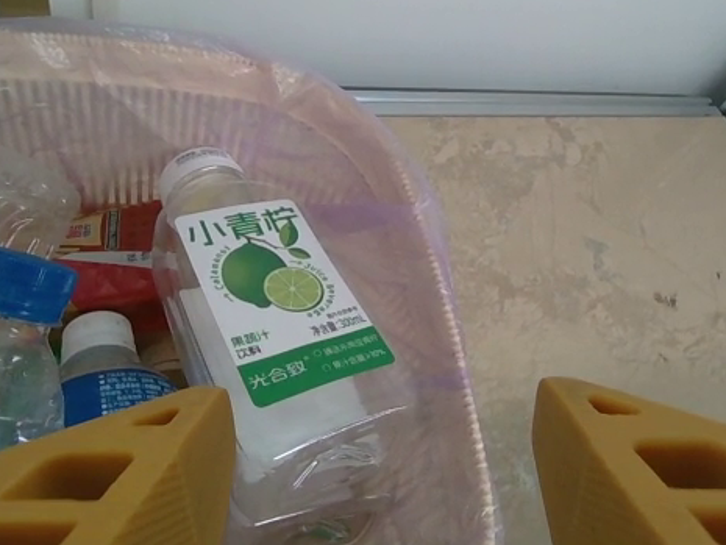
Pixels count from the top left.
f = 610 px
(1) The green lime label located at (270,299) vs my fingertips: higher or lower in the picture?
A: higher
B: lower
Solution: A
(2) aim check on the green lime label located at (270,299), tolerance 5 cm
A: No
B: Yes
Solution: A
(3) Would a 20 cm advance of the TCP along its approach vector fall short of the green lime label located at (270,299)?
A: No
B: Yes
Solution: A
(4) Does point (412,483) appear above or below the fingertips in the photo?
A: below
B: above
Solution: A
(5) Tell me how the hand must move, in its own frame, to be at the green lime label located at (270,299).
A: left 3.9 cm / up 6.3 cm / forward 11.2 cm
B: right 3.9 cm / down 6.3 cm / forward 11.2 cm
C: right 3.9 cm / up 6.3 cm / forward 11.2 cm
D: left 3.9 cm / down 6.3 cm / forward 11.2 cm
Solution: D
